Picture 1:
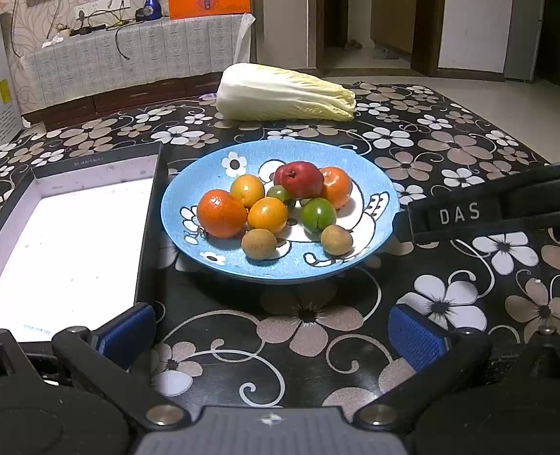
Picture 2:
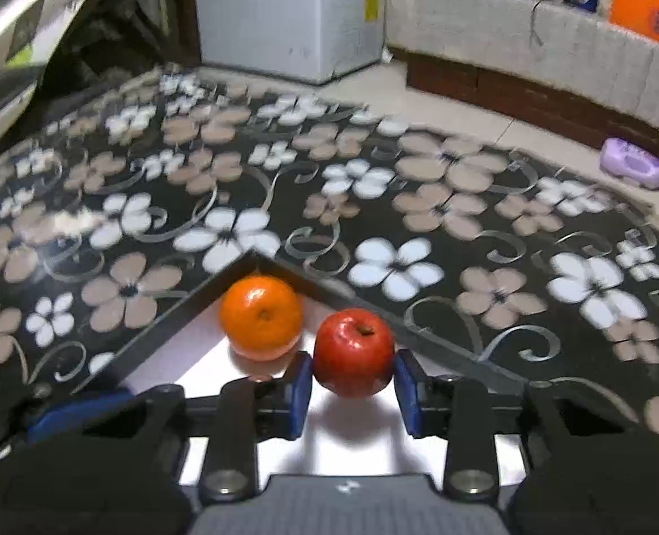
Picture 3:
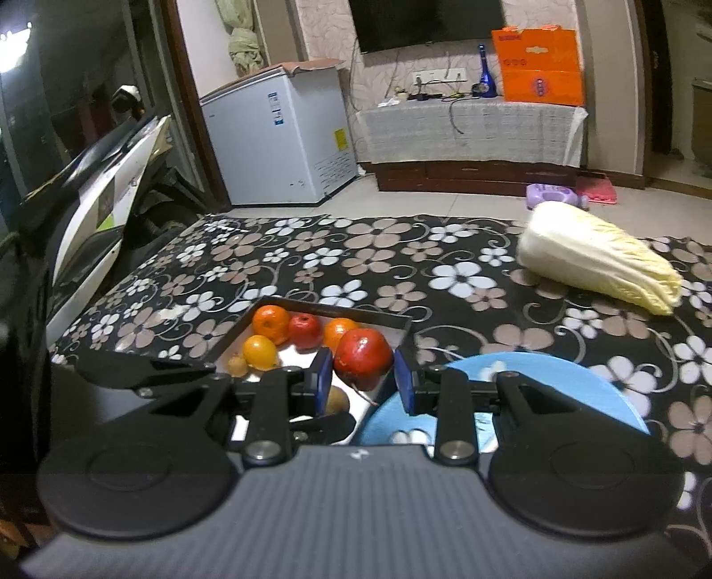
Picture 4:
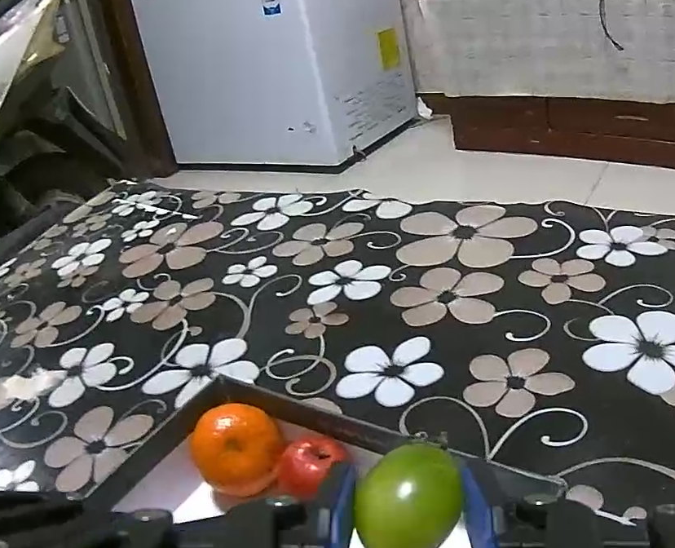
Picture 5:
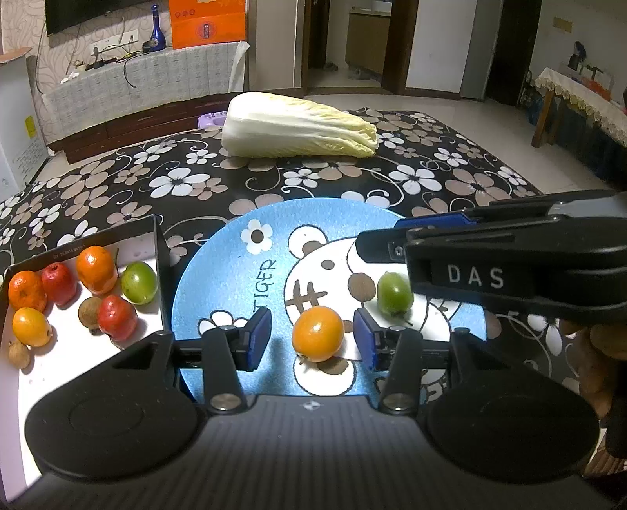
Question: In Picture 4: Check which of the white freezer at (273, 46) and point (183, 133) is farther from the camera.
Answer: The more distant is point (183, 133).

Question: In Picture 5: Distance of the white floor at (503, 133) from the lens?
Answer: Roughly 6.7 ft from the viewpoint.

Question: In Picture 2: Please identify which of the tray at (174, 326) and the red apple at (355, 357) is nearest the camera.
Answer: The red apple is nearer the lens.

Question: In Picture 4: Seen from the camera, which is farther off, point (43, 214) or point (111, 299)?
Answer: Point (43, 214) is further away.

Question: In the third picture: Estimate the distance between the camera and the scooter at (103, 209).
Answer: I'd estimate 2.9 ft.

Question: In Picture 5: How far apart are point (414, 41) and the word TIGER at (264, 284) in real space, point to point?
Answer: Around 9.0 ft.

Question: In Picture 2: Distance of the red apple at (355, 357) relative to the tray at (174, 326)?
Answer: The distance is about 0.3 ft.

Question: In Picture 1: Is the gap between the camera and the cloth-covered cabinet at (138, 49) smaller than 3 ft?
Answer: No.

